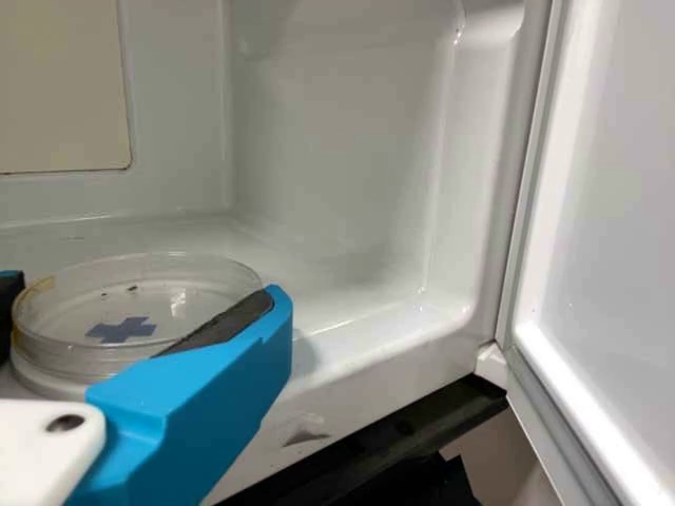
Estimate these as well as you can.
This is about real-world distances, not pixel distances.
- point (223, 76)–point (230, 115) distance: 3.0 cm
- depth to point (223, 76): 38.1 cm
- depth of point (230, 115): 39.1 cm
